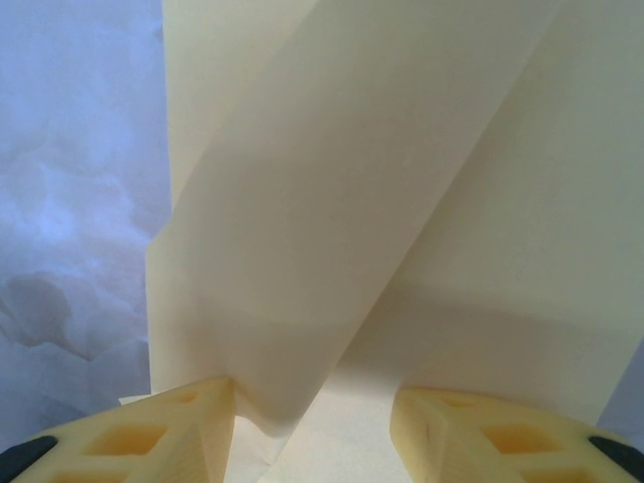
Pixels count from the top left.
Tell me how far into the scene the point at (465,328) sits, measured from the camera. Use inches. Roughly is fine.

3 inches

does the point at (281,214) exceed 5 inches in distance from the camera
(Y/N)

N

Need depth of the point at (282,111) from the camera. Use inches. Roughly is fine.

3 inches

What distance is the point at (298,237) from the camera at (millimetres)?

76 millimetres

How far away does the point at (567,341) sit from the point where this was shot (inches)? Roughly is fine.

3 inches

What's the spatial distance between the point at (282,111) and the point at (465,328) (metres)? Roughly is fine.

0.05 metres

